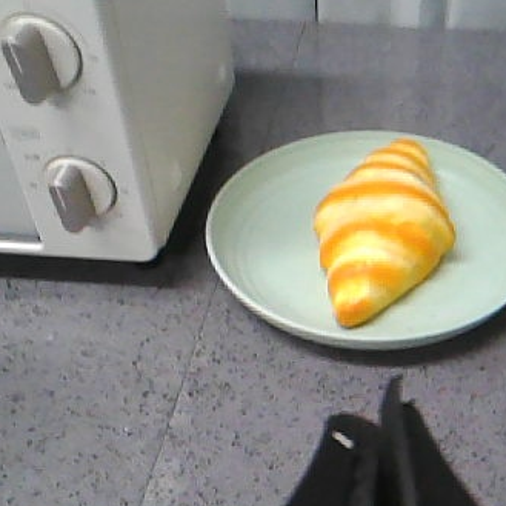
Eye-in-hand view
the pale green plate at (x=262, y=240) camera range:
0.466 m.
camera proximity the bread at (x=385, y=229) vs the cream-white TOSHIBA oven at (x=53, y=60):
The cream-white TOSHIBA oven.
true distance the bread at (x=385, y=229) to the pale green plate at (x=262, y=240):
0.089 m.
